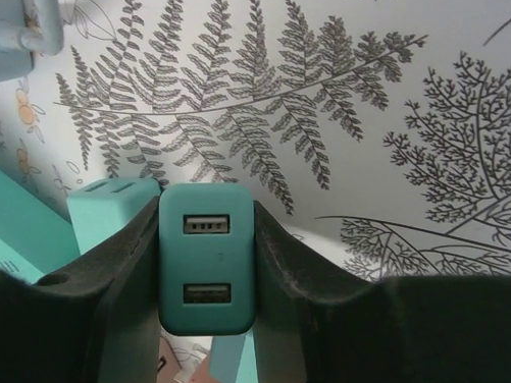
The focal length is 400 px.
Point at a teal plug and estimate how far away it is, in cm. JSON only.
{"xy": [206, 249], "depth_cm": 11.2}
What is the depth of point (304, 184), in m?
0.14
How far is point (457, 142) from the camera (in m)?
0.11
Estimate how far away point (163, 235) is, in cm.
11.3
